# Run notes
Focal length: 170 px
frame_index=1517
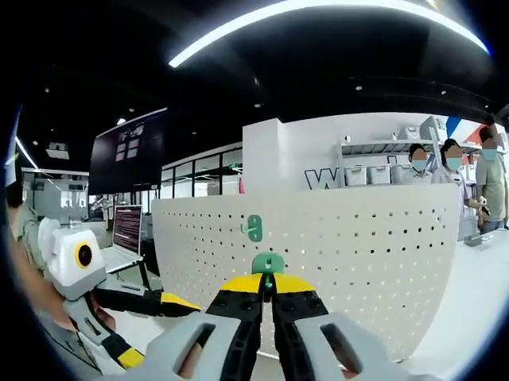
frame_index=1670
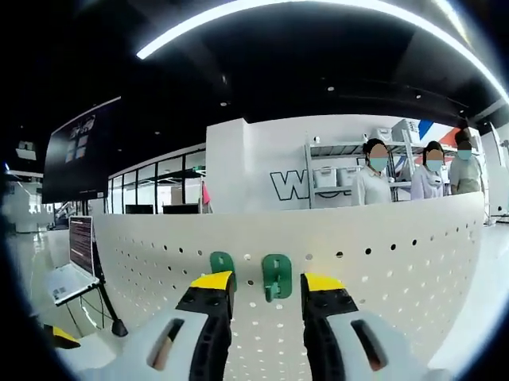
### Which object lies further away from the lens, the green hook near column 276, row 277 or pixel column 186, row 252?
pixel column 186, row 252

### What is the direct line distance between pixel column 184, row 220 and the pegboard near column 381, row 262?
approximately 7.5 inches

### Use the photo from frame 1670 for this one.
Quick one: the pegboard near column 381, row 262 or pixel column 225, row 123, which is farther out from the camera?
pixel column 225, row 123

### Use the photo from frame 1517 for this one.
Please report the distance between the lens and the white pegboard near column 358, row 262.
approximately 7.8 inches

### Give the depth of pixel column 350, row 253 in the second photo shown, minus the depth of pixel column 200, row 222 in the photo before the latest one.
-8.2 inches

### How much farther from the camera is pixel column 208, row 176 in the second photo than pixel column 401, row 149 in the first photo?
34.4 inches

